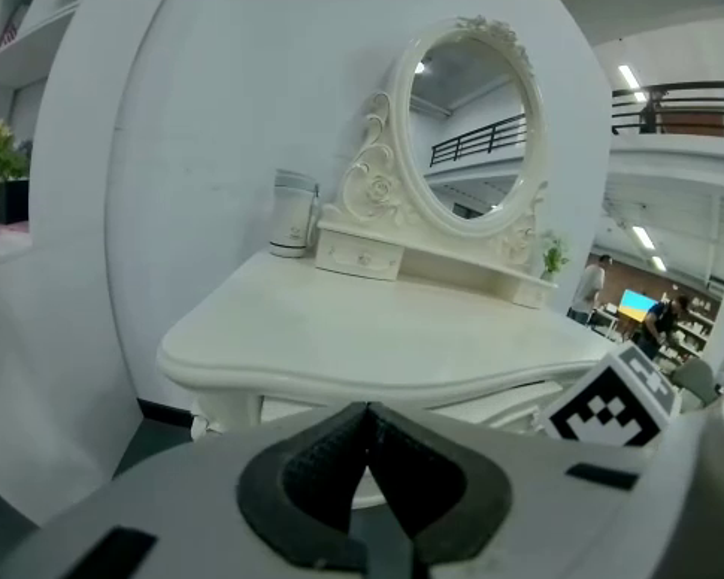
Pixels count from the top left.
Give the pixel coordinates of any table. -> (x=375, y=332)
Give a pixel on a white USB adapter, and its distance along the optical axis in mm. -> Can't see any white USB adapter
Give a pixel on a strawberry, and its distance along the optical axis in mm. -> Not visible
